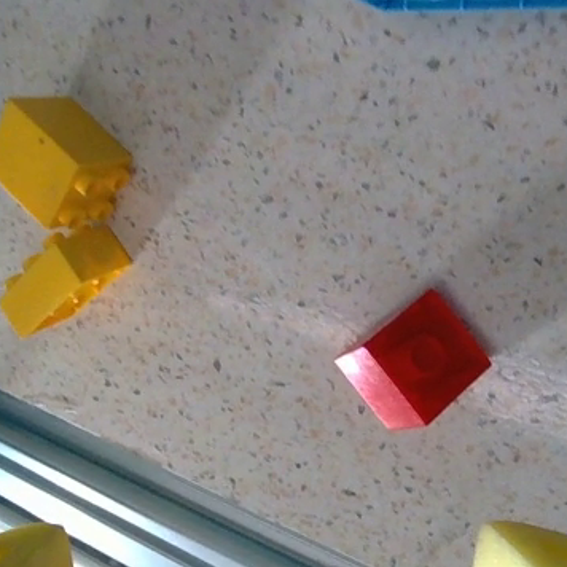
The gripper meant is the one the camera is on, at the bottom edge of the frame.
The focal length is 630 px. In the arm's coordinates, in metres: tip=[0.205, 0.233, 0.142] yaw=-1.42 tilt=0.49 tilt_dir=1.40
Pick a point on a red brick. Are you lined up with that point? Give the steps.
Red brick: pixel (414, 357)
Where the gripper would land: (443, 322)
Gap right in the picture: about -0.005 m
Gap up in the picture: about -0.009 m
Picture right, in the arm's axes = (cos(yaw), sin(yaw)) = (cos(-1.42), sin(-1.42)) = (0.150, -0.989)
Picture up, in the arm's axes = (-sin(yaw), cos(yaw)) = (0.989, 0.150)
Move = gap right * picture right + gap up * picture up = -0.005 * (0.150, -0.989) + (-0.009) * (0.989, 0.150) = (-0.010, 0.004) m
Goal = tip + move = (0.205, 0.233) + (-0.010, 0.004) = (0.195, 0.237) m
Length of the move = sqrt((-0.010)^2 + 0.004^2) = 0.011 m
Lined up (within 0.02 m)? 0.011 < 0.02, so yes
